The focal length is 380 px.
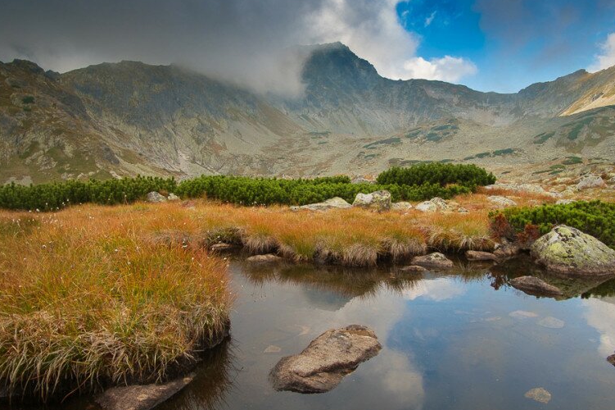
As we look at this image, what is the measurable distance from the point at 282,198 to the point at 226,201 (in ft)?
14.4

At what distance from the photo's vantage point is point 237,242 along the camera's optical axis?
1887cm

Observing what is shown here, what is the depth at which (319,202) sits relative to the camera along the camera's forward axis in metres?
29.1

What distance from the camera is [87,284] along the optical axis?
25.6 feet

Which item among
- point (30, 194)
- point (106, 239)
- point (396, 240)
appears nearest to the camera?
point (106, 239)

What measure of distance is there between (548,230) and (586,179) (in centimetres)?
3562

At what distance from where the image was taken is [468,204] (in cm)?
2620

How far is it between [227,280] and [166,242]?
7095mm

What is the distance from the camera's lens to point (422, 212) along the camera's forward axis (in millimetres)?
23882

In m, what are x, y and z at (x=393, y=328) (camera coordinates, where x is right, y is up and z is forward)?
(2.23, -3.20, 9.62)

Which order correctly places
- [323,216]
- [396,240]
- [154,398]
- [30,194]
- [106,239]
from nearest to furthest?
[154,398] → [106,239] → [396,240] → [323,216] → [30,194]

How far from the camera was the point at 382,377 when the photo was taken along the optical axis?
7.33 metres

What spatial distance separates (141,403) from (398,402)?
173 inches

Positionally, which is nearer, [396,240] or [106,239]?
[106,239]

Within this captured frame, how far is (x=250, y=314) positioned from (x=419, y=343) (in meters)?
4.57

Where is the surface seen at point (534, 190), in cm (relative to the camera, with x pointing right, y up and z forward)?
(2229, 132, 3692)

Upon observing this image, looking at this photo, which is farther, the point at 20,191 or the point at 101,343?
the point at 20,191

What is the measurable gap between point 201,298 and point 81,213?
49.4ft

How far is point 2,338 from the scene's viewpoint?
6.63 m

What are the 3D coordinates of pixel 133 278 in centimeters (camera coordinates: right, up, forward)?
(-377, -162, 829)

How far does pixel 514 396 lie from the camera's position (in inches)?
261

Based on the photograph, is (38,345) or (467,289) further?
(467,289)

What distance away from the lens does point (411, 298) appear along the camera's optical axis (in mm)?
11751
